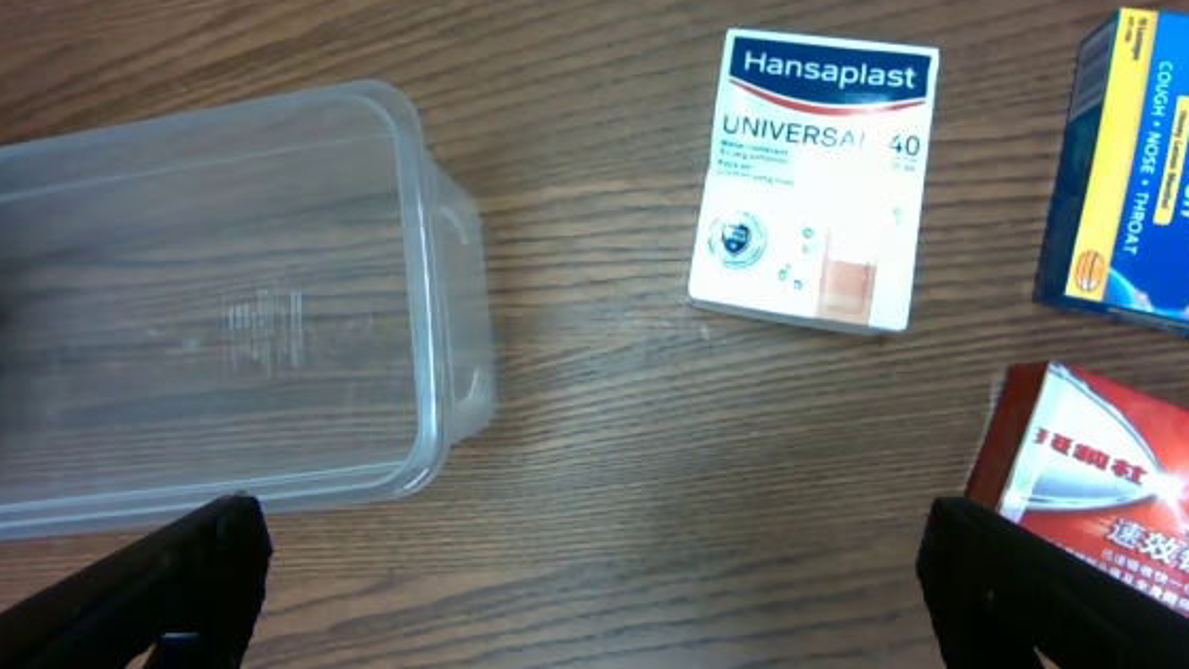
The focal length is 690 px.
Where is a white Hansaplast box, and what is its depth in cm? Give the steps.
Pixel: (814, 183)
Edge pixels: (796, 323), (829, 38)
Span in pixels = √((829 − 796)² + (323 − 38)²) = 287 px
Physical span ≈ 11.0 cm
Distance = focal length × physical span ÷ span in pixels = 690 × 11.0 ÷ 287 = 26.4 cm
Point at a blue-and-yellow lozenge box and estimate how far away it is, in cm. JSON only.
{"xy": [1153, 258], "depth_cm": 24.2}
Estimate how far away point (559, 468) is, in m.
0.29
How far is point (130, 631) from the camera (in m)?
0.07
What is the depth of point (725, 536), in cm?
28.1
